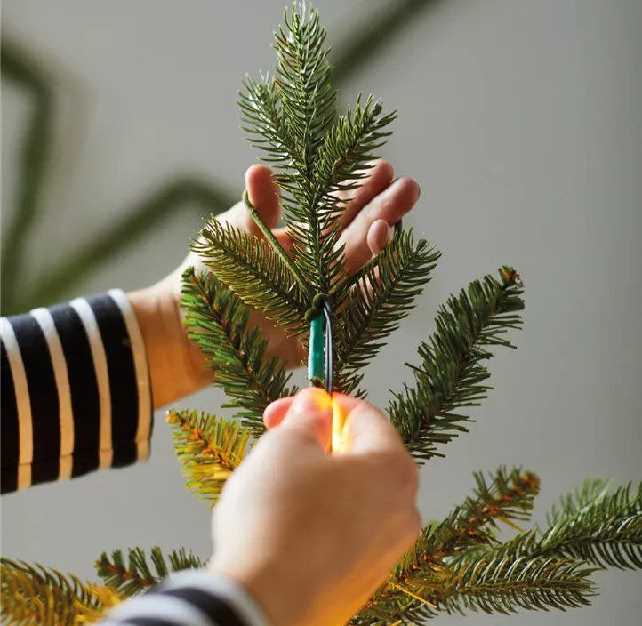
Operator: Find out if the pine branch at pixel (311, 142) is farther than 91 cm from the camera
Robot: no
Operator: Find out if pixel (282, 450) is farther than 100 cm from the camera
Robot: no
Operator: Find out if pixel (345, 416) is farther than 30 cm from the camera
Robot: yes
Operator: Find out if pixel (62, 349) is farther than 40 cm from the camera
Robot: yes
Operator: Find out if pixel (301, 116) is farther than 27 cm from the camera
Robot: yes
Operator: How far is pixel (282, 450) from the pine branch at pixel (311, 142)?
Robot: ~0.196 m
